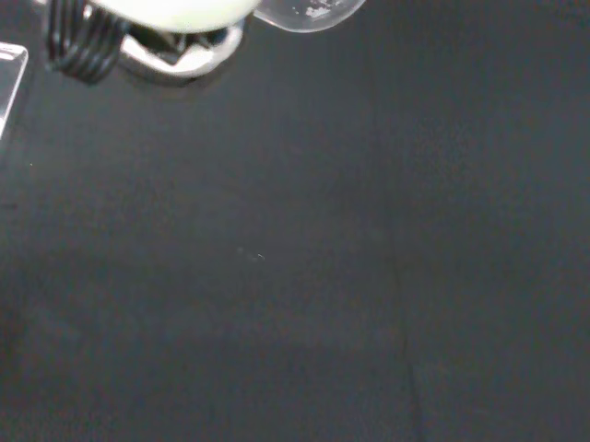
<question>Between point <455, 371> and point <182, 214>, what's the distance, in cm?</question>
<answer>Straight line: 20.4 cm.</answer>
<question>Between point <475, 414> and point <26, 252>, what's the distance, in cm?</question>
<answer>Straight line: 28.8 cm.</answer>
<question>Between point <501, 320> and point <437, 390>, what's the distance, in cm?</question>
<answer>Straight line: 7.6 cm.</answer>
